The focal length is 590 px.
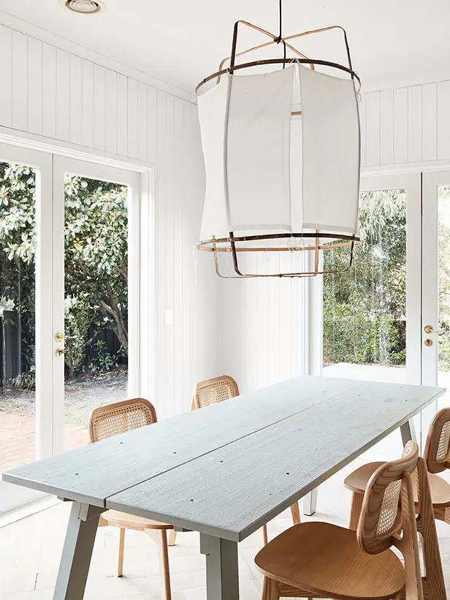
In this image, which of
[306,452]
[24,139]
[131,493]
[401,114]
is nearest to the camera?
[131,493]

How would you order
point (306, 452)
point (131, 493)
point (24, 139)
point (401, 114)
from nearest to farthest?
point (131, 493) → point (306, 452) → point (24, 139) → point (401, 114)

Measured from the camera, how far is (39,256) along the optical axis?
3.34 metres

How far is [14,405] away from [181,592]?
142 cm

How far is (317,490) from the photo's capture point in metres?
3.40

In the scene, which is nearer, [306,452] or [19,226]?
[306,452]

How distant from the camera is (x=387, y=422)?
7.43 feet

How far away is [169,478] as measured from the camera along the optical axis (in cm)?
168

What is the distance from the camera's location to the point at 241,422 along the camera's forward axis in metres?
2.29

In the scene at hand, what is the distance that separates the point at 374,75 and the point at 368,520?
3186mm

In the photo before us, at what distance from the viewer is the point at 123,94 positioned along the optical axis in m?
3.73

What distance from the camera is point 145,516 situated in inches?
57.5

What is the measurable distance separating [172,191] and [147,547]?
7.87 ft

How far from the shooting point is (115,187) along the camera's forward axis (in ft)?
12.8

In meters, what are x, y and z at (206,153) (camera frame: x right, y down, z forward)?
(-0.06, -0.50, 2.01)

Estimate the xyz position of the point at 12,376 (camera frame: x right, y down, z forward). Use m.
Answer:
(-1.16, 0.42, 3.21)

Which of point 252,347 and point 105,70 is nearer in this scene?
point 105,70

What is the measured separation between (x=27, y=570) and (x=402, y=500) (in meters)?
1.77

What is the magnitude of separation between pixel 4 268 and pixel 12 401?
73cm

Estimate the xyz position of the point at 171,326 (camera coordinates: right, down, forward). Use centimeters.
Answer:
(-38, 19, 419)

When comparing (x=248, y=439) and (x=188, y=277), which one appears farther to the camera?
(x=188, y=277)

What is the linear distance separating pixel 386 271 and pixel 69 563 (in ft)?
10.3

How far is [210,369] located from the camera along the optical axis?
4648mm
